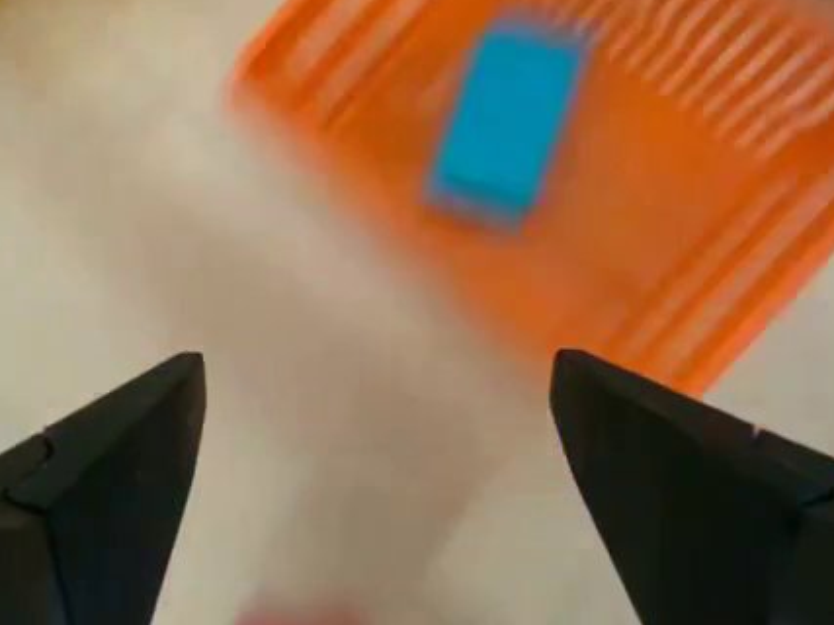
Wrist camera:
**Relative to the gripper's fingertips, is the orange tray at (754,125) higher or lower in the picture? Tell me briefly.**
The orange tray at (754,125) is higher in the picture.

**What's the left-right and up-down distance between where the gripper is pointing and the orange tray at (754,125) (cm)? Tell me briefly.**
About 12.4 cm to the right and 2.9 cm up.

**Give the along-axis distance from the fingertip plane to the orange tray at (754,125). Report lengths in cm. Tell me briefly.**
Roughly 10.5 cm ahead of the tips.

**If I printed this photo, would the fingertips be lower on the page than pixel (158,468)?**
No.

